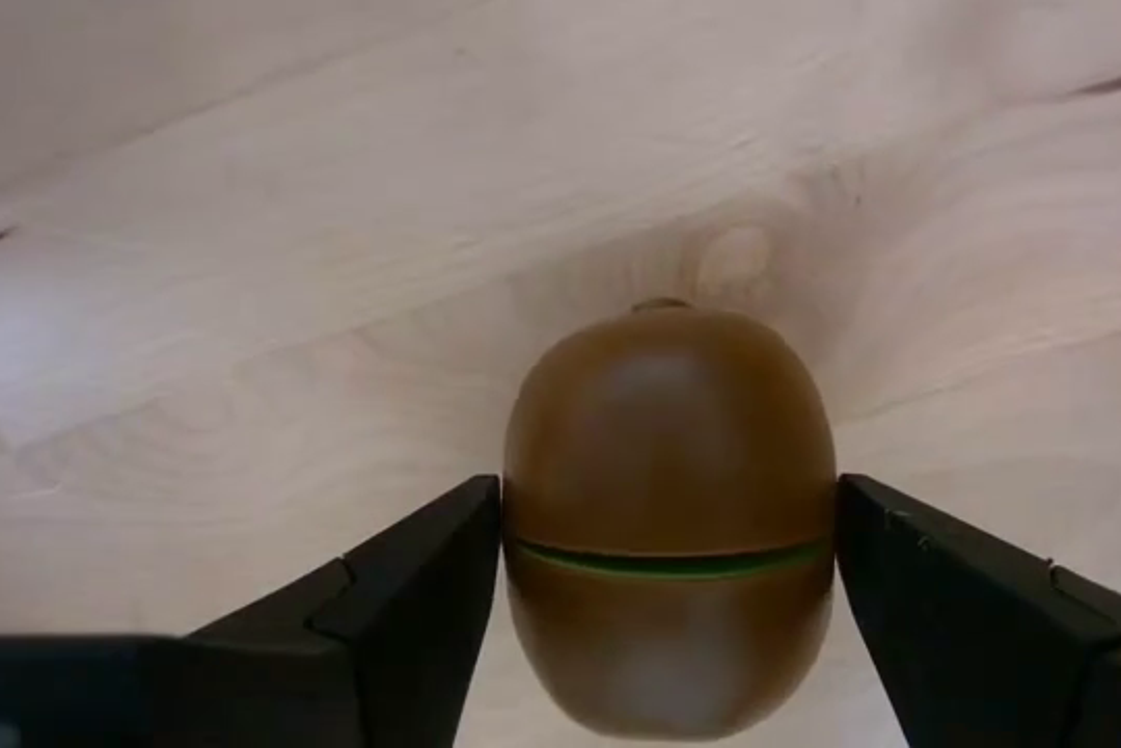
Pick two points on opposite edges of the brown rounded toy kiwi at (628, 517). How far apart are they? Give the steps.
Real size ≈ 4.6 cm
Edge pixels: (504, 513), (830, 526)
Size in the image = √((830 − 504)² + (526 − 513)²) = 326 px
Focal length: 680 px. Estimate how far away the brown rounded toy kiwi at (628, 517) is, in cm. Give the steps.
Distance from the camera = focal length × real size ÷ size in the image = 680 × 4.6 ÷ 326 = 9.6 cm
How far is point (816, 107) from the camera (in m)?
0.12
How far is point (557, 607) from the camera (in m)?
0.09
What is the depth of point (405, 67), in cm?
11.9
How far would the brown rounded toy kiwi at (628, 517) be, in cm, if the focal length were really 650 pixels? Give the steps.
Distance from the camera = focal length × real size ÷ size in the image = 650 × 4.6 ÷ 326 = 9.2 cm
